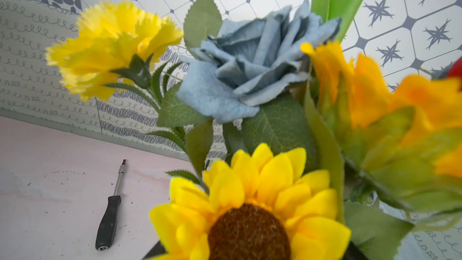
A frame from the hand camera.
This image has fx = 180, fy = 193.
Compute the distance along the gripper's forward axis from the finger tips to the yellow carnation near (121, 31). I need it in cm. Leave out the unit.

4.2

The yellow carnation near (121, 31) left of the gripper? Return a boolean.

true

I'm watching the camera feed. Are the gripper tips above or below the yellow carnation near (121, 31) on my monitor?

below

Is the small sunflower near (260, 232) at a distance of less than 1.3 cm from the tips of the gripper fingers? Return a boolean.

false

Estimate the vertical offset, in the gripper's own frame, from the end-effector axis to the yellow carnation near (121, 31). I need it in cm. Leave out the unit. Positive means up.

8.7

